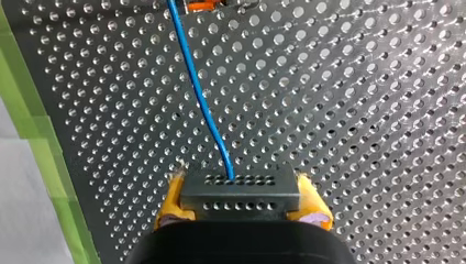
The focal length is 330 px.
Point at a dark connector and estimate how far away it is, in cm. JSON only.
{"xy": [240, 186], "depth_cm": 11.9}
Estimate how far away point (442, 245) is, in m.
0.369
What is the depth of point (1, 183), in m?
0.442
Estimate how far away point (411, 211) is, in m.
0.358
